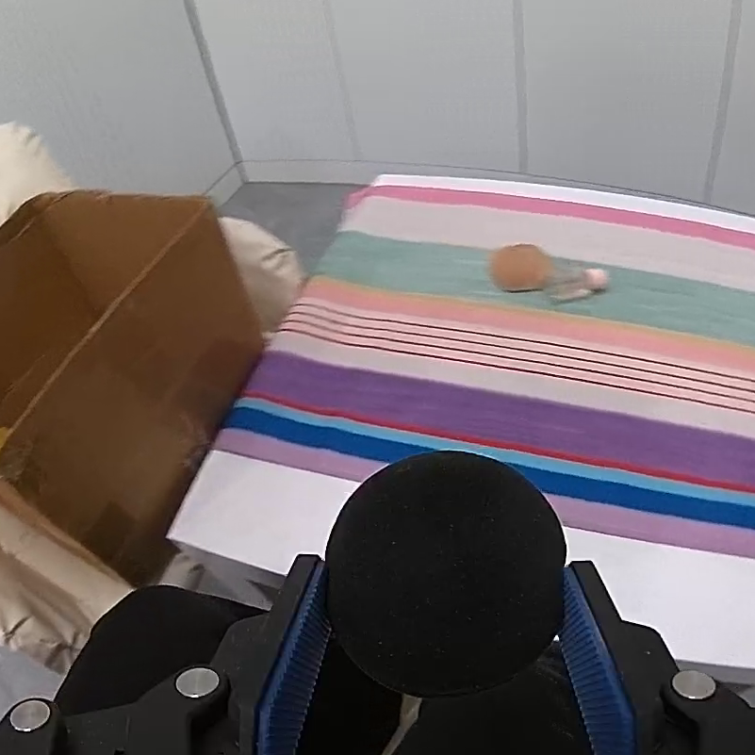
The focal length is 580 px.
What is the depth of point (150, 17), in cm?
108.4
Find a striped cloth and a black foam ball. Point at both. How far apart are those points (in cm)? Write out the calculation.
Striped cloth: pixel (678, 409), depth ≈ 46.8 cm
Black foam ball: pixel (447, 553), depth ≈ 11.5 cm
Gap in the image plane ≈ 20.7 cm
Depth gap = 46.8 - 11.5 = 35.3 cm
Straight-line distance = √(gap in the image plane² + depth gap²) = √(20.7² + 35.3²) = 40.9 cm
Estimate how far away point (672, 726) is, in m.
0.069
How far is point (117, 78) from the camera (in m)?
1.077
